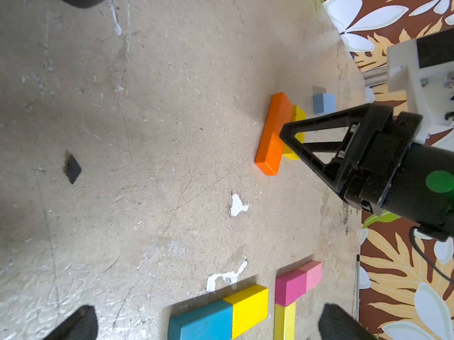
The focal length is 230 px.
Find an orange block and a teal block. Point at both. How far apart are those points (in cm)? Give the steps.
Orange block: at (271, 145), depth ≈ 25.5 cm
Teal block: at (199, 330), depth ≈ 18.0 cm
Difference in the image plane ≈ 16.4 cm
Depth difference = 25.5 - 18.0 = 7.5 cm
Straight-line distance = √(difference in the image plane² + depth difference²) = √(16.4² + 7.5²) = 18.0 cm
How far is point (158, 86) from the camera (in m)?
0.17
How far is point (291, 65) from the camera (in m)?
0.32
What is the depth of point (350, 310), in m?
0.56
